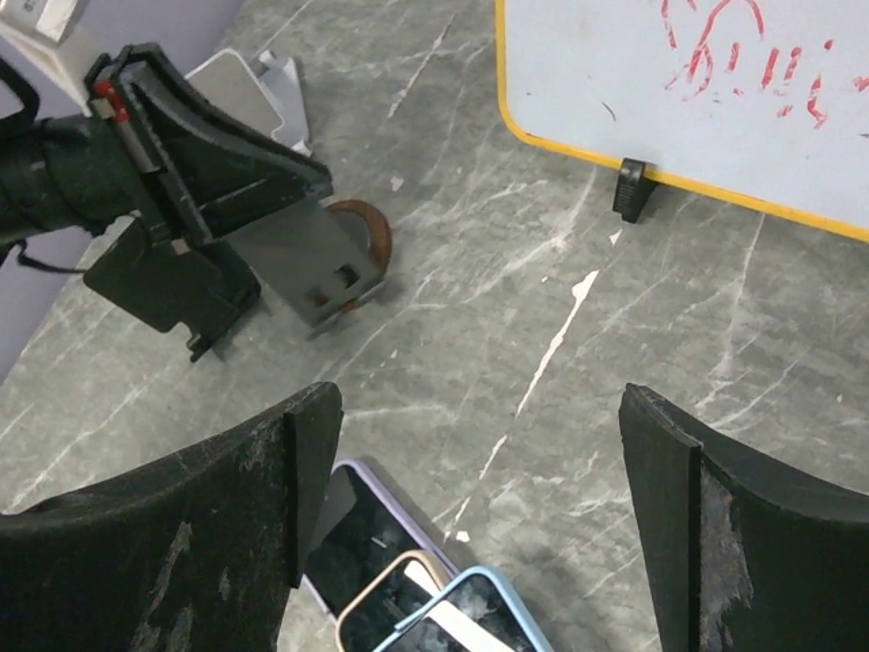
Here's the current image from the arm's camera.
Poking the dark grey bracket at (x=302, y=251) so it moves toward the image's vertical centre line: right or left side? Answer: Left.
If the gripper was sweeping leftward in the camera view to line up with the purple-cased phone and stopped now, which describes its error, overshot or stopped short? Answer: Stopped short.
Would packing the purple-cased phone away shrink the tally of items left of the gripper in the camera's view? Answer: Yes.
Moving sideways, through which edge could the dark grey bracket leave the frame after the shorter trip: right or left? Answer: Left.
